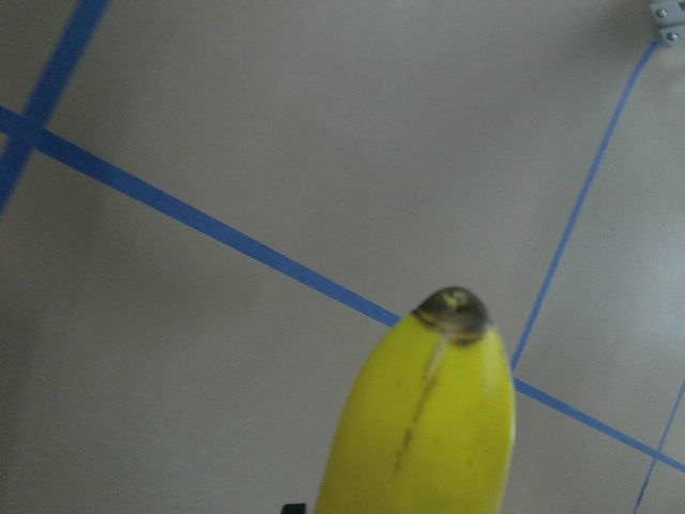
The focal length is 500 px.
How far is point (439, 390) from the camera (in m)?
0.14
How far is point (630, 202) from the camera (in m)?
0.51
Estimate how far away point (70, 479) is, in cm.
25.6
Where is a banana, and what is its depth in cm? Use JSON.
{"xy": [424, 438], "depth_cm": 13.2}
